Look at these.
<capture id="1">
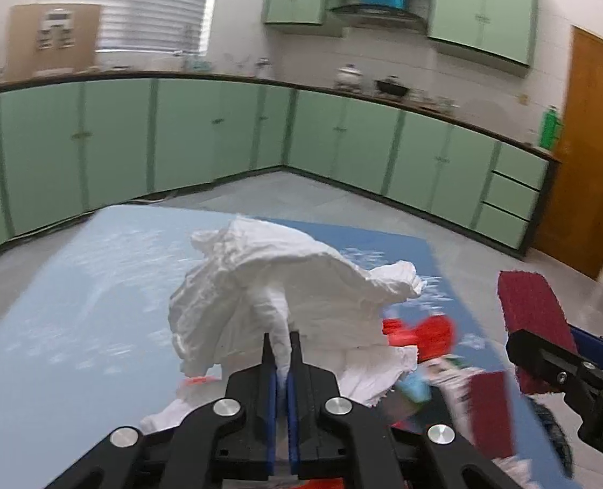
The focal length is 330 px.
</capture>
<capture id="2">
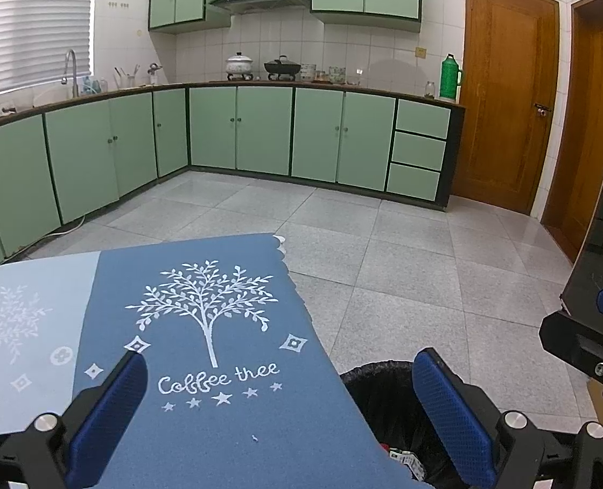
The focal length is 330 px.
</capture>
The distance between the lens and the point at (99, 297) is 0.42 meters.
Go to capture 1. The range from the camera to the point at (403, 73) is 2.51 meters.
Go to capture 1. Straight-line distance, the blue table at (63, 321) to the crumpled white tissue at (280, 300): 0.29 meters.
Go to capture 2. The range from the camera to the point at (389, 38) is 2.24 meters.
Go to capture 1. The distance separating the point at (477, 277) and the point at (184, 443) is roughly 1.88 meters.
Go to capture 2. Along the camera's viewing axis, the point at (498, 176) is 2.44 meters out.
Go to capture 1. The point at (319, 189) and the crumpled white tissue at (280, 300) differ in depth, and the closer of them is the crumpled white tissue at (280, 300).
